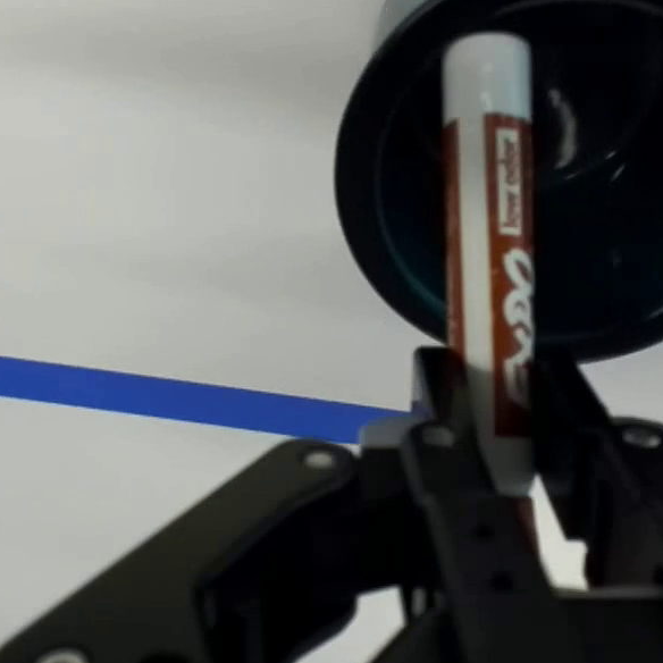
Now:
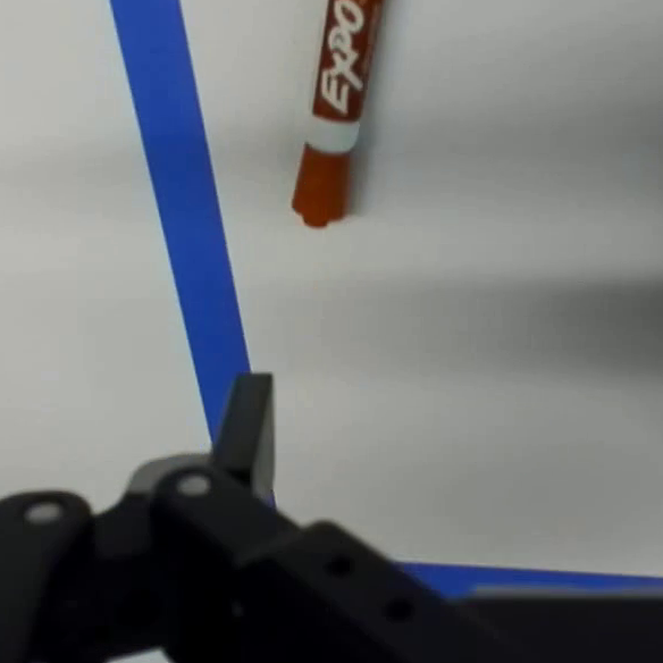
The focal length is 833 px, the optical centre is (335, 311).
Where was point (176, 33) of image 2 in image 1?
out of view
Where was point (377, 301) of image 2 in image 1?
[81, 57]
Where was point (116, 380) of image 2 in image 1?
out of view
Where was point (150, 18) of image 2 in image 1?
out of view
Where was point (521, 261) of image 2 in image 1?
[235, 33]
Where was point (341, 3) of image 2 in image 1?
out of view
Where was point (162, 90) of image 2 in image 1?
out of view
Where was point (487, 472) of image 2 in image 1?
[193, 270]
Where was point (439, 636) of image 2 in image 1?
on the gripper
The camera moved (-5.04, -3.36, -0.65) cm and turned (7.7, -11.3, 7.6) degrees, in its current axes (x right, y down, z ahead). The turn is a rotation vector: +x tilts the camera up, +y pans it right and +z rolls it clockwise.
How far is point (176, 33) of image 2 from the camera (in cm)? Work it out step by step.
Match in image 1: out of view, so can't triangulate
Depth ≈ 26.4 cm
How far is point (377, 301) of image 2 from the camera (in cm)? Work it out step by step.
Match in image 1: (81, 57)
Lens distortion: small
Corrected for the turn = (81, 57) rotated by (-7.7, 11.3, -7.6) degrees = (235, 206)
Parallax in x = 235 - 377 = -142 px
Pixels from centre = 235 - 335 = -100 px
Depth = (focal length · move right - pixels from centre · move ahead) / parallax = (833 · (-5.04) - (-100) · (-0.65)) / (-142) = (-4198.32 - 65) / (-142) = -4263.32 / (-142) = 30.0 cm
